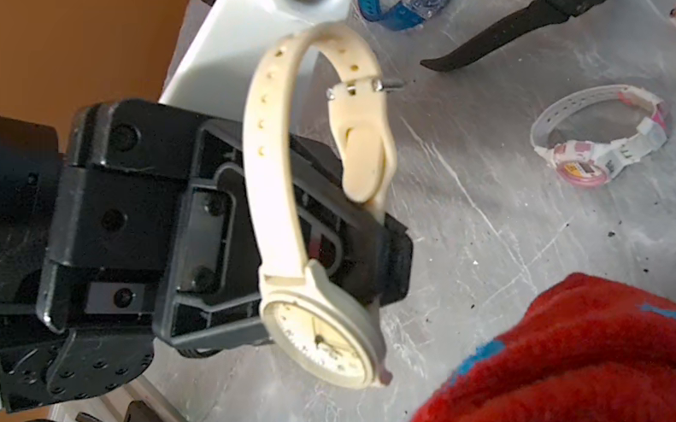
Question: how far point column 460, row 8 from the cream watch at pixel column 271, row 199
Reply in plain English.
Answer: Around 0.31 m, point to point.

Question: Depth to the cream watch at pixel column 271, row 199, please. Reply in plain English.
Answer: It's 0.13 m away.

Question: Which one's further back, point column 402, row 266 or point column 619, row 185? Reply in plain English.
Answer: Point column 619, row 185, by depth.

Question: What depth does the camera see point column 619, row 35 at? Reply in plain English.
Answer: Its depth is about 0.29 m.

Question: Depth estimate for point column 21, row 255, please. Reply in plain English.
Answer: That's 0.24 m.

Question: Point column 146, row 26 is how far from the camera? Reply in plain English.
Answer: The camera is 0.77 m from point column 146, row 26.

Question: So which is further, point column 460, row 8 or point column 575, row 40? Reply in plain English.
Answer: Point column 460, row 8 is the farther one.

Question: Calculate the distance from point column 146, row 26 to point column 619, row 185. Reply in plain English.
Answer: I get 0.65 m.

